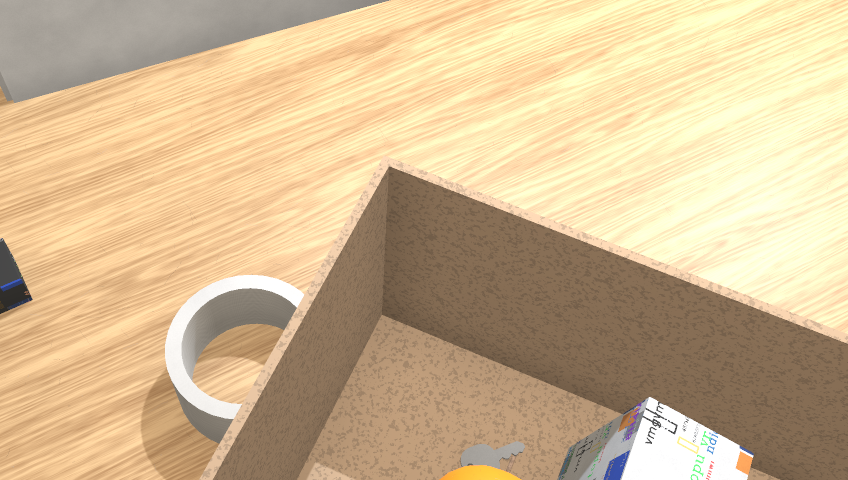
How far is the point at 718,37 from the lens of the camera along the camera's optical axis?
0.823 metres

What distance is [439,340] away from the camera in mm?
663

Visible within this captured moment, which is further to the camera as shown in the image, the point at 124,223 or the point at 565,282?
the point at 124,223

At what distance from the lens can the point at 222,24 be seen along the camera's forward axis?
76.9cm

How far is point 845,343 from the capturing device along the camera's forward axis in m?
0.489

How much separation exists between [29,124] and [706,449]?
1.704ft

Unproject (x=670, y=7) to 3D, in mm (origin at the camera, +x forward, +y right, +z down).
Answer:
(838, 203, -192)

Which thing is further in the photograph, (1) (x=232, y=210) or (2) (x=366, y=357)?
(1) (x=232, y=210)

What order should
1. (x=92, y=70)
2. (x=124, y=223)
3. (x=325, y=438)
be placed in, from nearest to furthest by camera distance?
(x=325, y=438) < (x=124, y=223) < (x=92, y=70)

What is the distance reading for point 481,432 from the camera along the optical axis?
2.070 feet

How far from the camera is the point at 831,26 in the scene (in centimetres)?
83.7

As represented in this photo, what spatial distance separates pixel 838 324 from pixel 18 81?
599mm

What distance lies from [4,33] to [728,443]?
0.533 m

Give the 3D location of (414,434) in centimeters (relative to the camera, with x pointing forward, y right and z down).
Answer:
(62.8, -0.6, 12.0)

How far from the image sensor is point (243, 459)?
472 millimetres

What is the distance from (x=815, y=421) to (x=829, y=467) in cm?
5.1

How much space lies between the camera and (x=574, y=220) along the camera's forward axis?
722 mm
